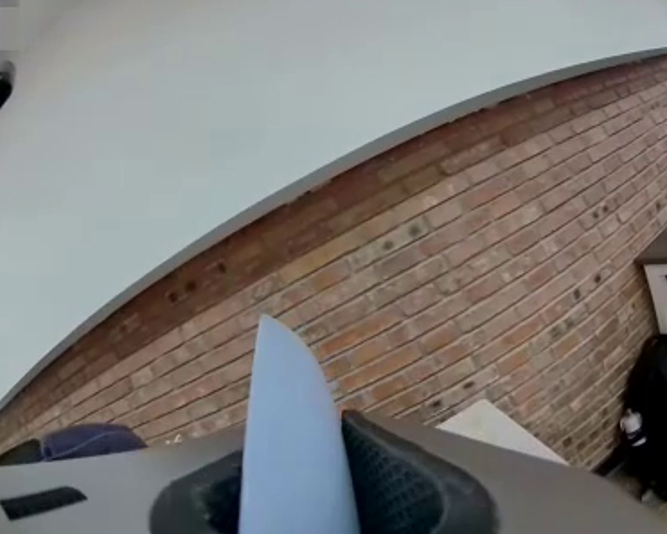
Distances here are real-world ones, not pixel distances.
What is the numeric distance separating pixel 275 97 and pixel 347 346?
736mm

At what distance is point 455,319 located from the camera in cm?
75.3

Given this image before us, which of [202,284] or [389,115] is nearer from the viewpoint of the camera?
[389,115]

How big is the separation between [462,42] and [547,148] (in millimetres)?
451

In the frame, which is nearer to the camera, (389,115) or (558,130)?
(389,115)

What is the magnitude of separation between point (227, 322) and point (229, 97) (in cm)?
67.6

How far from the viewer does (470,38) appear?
65.8 cm

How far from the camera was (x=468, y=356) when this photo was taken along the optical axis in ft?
2.441

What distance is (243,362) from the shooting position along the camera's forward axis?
0.786 metres

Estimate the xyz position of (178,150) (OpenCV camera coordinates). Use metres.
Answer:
(-0.449, -0.345, 0.699)

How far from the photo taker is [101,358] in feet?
2.716

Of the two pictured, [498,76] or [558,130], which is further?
[558,130]

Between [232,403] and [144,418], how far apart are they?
396 mm

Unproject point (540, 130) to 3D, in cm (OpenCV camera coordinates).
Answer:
(72.1, -48.2, 76.8)

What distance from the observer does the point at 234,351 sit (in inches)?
31.09

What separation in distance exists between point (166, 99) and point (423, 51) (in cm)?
80.4

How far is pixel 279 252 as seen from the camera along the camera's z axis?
798 mm

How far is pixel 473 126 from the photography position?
783 millimetres

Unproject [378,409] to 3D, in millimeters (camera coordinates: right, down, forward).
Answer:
(136, 425, 752)

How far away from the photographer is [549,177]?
29.83 inches

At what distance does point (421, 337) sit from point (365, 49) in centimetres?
85.9
